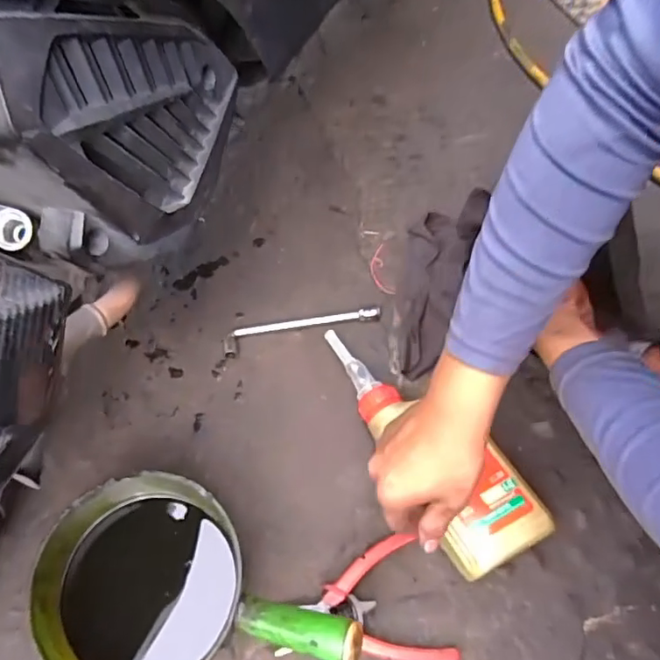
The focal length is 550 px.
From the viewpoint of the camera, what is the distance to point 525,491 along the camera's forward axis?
20.46 inches

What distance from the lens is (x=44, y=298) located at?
30.5cm

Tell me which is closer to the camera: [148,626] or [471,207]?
[471,207]

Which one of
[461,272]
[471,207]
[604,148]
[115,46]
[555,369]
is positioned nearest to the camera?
[604,148]

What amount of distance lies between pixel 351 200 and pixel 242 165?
0.532ft

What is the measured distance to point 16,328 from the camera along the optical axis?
0.926 feet

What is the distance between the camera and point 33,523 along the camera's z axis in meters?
0.546

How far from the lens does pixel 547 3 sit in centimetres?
103.7

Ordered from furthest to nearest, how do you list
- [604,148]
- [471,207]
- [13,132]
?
[471,207]
[604,148]
[13,132]

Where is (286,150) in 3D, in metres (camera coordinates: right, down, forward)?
(-0.068, -0.260, 0.823)

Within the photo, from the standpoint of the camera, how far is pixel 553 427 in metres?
0.620

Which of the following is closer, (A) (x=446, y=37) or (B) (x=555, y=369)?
(B) (x=555, y=369)

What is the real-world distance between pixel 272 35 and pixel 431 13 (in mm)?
638

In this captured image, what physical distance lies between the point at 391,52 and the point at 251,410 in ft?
2.305

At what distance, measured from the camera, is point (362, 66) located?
3.142 ft

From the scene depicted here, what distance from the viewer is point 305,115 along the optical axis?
87.0 centimetres

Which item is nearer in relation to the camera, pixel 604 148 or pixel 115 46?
pixel 604 148

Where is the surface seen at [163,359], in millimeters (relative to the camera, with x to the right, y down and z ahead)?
(-203, 36, 649)

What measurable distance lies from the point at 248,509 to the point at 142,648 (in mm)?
299

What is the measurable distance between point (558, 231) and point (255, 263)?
45.2cm

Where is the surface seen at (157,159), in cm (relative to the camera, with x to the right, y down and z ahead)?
(-13.1, -12.6, 41.4)

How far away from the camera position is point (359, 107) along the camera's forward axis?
893 millimetres

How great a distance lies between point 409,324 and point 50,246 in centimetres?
42.1
